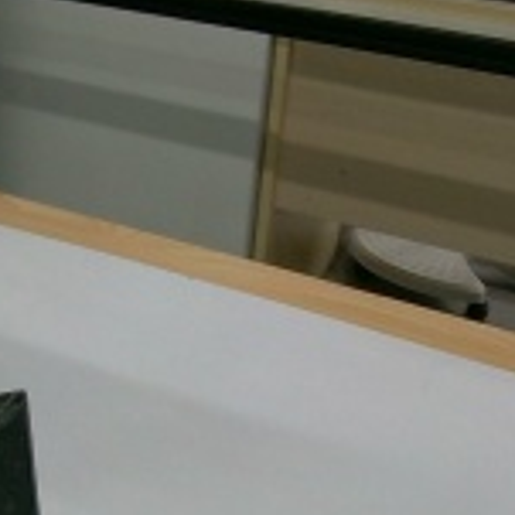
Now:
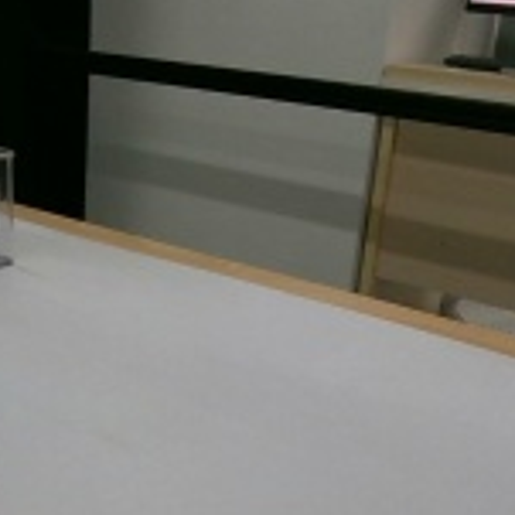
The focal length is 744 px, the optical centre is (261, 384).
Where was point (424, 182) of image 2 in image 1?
[322, 106]
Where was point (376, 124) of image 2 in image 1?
[270, 43]
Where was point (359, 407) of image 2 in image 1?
[280, 439]
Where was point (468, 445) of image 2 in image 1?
[409, 485]
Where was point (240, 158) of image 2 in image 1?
[123, 78]
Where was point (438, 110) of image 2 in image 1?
[337, 31]
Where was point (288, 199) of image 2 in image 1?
[177, 124]
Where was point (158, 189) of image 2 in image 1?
[33, 112]
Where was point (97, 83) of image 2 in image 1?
out of view
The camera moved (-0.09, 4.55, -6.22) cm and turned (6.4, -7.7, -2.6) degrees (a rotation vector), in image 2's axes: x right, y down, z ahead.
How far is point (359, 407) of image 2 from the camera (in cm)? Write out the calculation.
Same point in image 1: (280, 439)
Lens distortion: small
Without the rotation = (280, 439) rotated by (-6.4, 7.7, 2.6) degrees = (378, 528)
Disparity in y = 528 - 407 = 121 px
Pixels from centre = 528 - 384 = 144 px
Depth = (focal length * move down - pixels from centre * move ahead) / disparity = (744 * 4.55 - 144 * (-6.22)) / 121 = (3385.2 - (-895.68)) / 121 = 4280.88 / 121 = 35.4 cm
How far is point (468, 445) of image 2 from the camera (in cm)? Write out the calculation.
Same point in image 1: (409, 485)
Lens distortion: small
Without the rotation = (409, 485) rotated by (-6.4, 7.7, 2.6) degrees = (514, 586)
Disparity in y = 586 - 445 = 141 px
Pixels from centre = 586 - 384 = 202 px
Depth = (focal length * move down - pixels from centre * move ahead) / disparity = (744 * 4.55 - 202 * (-6.22)) / 141 = (3385.2 - (-1256.44)) / 141 = 4641.64 / 141 = 32.9 cm
